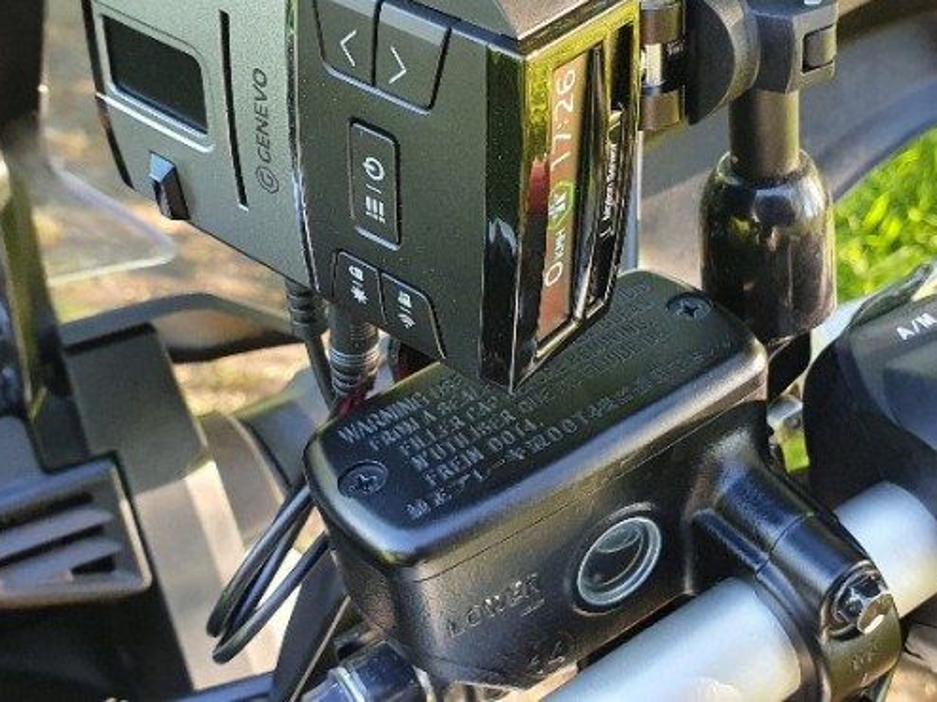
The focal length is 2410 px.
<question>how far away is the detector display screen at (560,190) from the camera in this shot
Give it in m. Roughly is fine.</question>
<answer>It's about 0.42 m away.</answer>
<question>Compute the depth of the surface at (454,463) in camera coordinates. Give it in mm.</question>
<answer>Around 446 mm.</answer>
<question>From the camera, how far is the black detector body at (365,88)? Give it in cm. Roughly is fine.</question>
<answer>Somewhere near 43 cm.</answer>
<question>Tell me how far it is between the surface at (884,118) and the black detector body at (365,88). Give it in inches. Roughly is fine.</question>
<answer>roughly 12 in</answer>
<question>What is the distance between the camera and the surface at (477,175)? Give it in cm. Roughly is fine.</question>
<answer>42 cm or so.</answer>
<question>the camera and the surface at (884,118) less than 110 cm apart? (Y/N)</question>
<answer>Y</answer>
